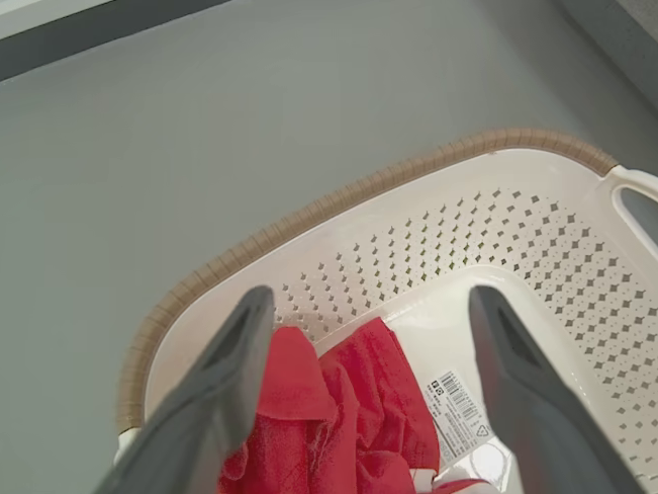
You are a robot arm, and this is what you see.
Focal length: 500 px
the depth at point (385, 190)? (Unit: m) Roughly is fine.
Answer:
Around 0.29 metres.
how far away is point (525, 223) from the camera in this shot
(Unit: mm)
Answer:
Roughly 329 millimetres from the viewpoint.
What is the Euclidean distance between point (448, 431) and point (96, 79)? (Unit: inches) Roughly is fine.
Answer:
They're about 17 inches apart.
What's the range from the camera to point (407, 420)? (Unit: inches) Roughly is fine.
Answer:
Looks like 11 inches.
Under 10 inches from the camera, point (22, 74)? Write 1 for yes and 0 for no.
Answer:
0
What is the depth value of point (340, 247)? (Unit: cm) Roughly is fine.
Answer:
Roughly 31 centimetres.
